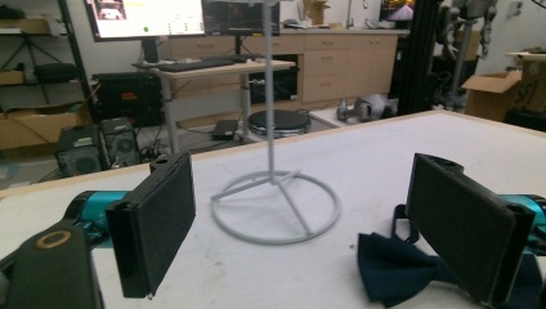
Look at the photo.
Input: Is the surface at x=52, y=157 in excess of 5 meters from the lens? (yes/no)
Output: No
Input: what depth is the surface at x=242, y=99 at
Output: 2.06 meters
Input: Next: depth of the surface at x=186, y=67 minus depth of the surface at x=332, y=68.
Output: -1.70 meters
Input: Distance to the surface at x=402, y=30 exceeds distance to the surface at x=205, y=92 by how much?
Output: 0.65 meters
